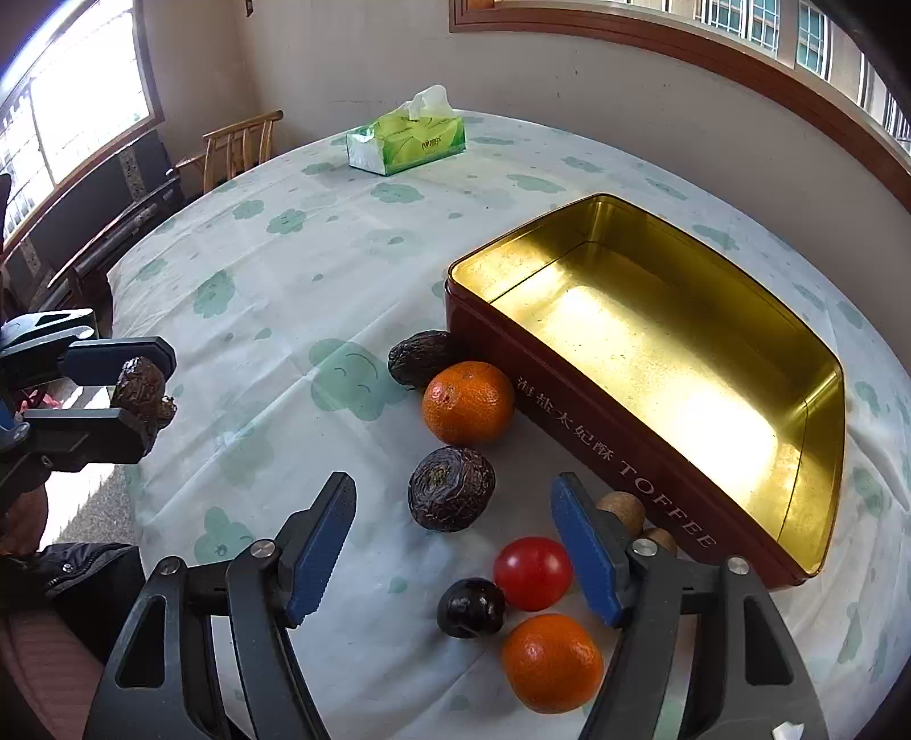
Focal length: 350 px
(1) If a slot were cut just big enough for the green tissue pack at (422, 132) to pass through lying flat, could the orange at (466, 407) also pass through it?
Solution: yes
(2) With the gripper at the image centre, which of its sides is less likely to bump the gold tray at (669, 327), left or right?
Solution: left
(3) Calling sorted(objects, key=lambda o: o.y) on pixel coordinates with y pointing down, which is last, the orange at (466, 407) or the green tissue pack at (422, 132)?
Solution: the orange
